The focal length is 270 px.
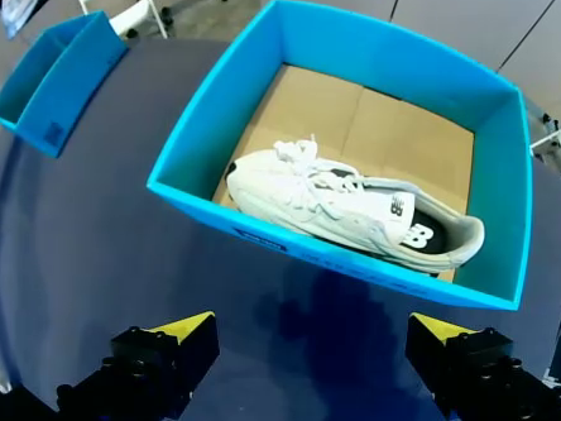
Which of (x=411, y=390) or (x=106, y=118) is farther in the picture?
(x=106, y=118)

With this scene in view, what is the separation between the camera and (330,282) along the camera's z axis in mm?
322

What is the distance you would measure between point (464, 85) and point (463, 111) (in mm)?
59

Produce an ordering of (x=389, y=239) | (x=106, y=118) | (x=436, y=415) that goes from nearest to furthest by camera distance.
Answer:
(x=389, y=239) < (x=436, y=415) < (x=106, y=118)

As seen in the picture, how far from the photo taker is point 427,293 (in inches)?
9.35

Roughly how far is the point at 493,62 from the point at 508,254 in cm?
178.6

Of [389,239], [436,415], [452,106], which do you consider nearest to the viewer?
[389,239]

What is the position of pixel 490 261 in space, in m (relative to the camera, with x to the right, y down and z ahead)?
(0.243, 0.058, 0.235)

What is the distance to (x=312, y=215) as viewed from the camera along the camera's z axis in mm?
256

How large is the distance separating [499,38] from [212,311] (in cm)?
191.2

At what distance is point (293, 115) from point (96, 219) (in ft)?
1.19

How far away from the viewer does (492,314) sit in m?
0.28

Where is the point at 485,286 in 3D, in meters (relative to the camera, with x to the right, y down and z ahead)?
(0.232, 0.086, 0.229)

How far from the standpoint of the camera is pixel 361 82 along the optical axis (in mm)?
383

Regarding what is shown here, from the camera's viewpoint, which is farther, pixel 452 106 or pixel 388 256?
pixel 452 106

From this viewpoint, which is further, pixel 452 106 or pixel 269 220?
pixel 452 106

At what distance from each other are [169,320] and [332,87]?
424 millimetres

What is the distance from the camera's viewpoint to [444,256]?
0.736ft

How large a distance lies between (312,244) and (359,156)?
0.21 m

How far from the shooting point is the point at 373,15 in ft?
4.09

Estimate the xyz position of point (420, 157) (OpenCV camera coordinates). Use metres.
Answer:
(0.206, -0.082, 0.353)

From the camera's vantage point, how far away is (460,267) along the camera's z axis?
0.984ft

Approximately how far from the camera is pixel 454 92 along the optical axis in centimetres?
30.7
